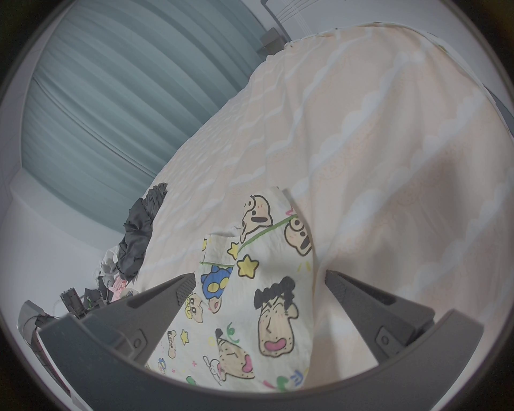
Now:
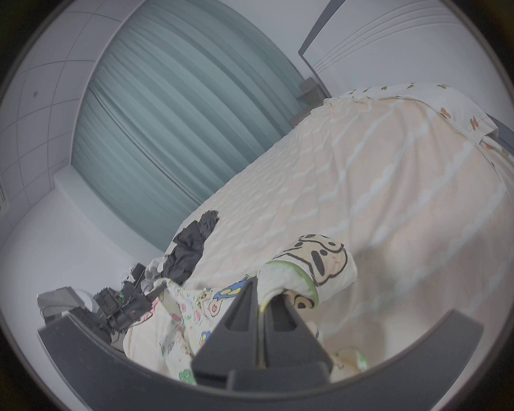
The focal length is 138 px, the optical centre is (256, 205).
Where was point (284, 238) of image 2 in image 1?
[221, 211]
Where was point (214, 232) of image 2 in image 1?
[161, 208]
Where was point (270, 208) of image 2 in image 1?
[212, 172]
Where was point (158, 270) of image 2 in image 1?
[114, 262]
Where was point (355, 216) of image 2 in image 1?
[317, 173]
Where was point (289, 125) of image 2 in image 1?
[248, 81]
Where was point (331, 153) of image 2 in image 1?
[284, 91]
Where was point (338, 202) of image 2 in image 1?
[292, 153]
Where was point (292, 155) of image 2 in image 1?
[243, 107]
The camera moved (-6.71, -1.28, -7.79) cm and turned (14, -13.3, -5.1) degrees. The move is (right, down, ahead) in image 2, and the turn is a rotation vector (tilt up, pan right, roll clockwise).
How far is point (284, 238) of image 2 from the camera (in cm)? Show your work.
Same point in image 1: (221, 211)
Lens distortion: small
With the camera's turn undone = (221, 211) rotated by (-14, 13.3, 5.1) degrees = (251, 243)
Shift in x = 251 - 284 = -33 px
Pixels from centre = 251 - 256 = -5 px
Depth = (focal length · move right - pixels from centre · move ahead) / shift = (138 · (-6.71) - (-5) · (-7.79)) / (-33) = (-925.98 - 38.95) / (-33) = -964.93 / (-33) = 29.2 cm
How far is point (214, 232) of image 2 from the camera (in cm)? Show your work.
Same point in image 1: (161, 208)
Lens distortion: too large to triangulate
Depth by eye ≈ 63.6 cm
